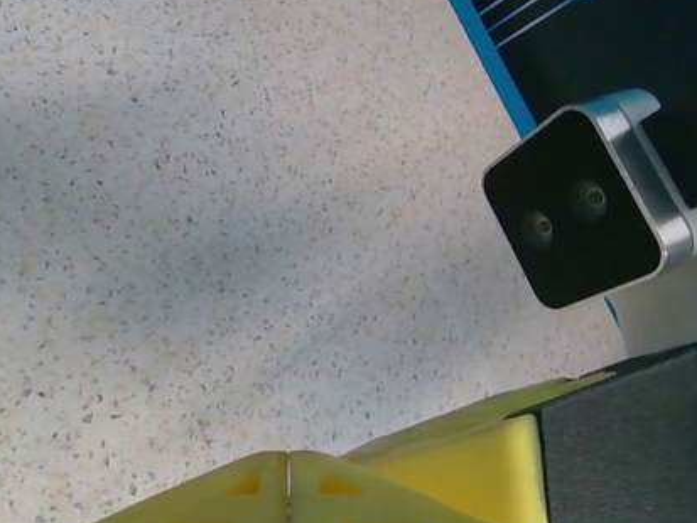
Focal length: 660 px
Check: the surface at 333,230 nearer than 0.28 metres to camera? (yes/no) No
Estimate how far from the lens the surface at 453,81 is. ~0.566 metres
